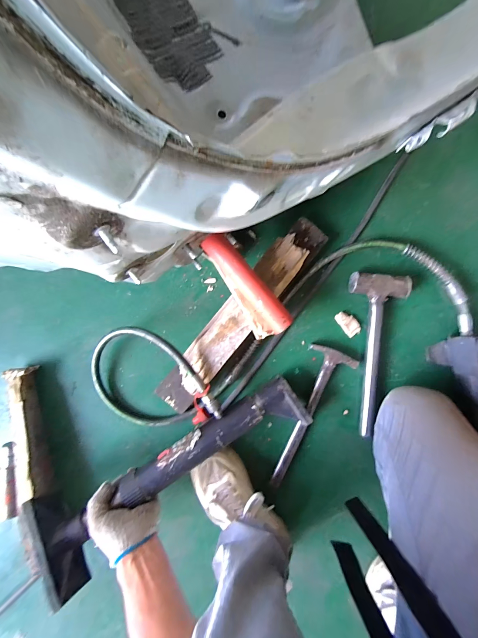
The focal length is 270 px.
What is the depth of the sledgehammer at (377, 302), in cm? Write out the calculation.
Opposite edges: (370, 273), (370, 437)
Real size parallel to the image plane ~ 32.1 cm
Size in pixels = 437 - 273 = 164 px
Distance = focal length * real size / size in pixels = 270 * 32.1 / 164 = 52.8 cm
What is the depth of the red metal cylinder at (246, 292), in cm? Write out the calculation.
Opposite edges: (215, 233), (277, 334)
Real size parallel to the image plane ~ 20.3 cm
Size in pixels = sqrt((277 - 215)**2 + (334 - 233)**2) = 119 px
Distance = focal length * real size / size in pixels = 270 * 20.3 / 119 = 46.1 cm
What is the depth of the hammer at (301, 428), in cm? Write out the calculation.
Opposite edges: (352, 358), (269, 484)
Real size parallel to the image plane ~ 30.4 cm
Size in pixels = sqrt((352 - 269)**2 + (484 - 358)**2) = 151 px
Distance = focal length * real size / size in pixels = 270 * 30.4 / 151 = 54.4 cm
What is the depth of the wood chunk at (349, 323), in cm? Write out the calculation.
Opposite edges: (339, 312), (357, 334)
Real size parallel to the image plane ~ 5.9 cm
Size in pixels = sqrt((357 - 339)**2 + (334 - 312)**2) = 28 px
Distance = focal length * real size / size in pixels = 270 * 5.9 / 28 = 56.9 cm
